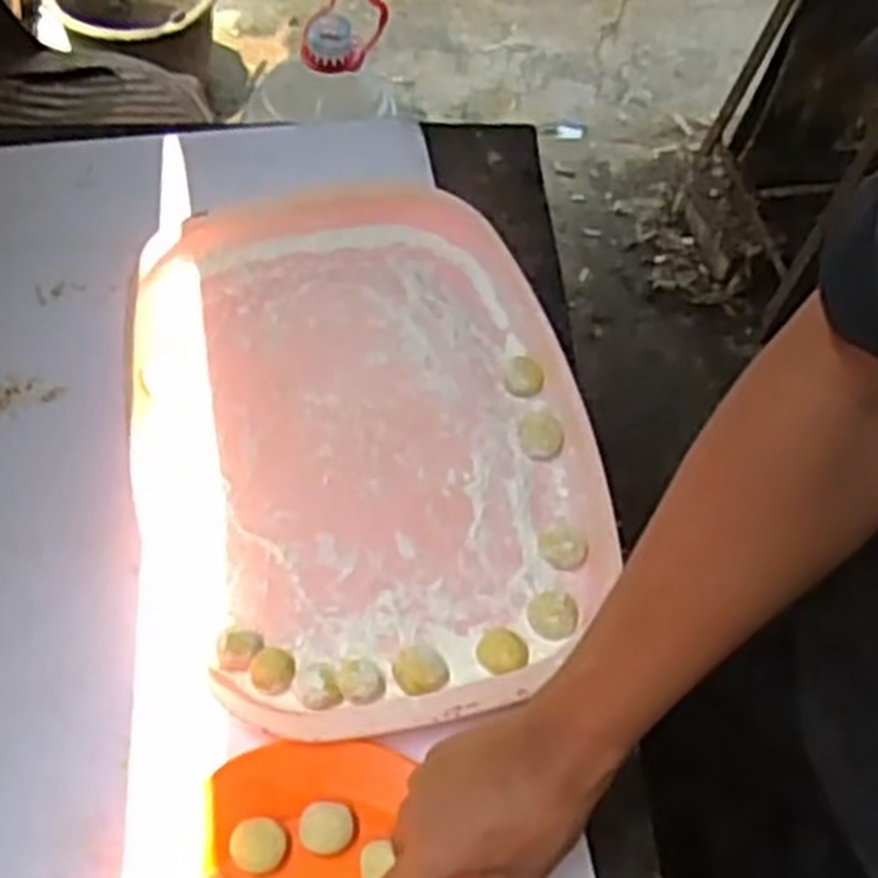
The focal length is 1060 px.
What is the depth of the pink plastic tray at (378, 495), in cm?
72.7
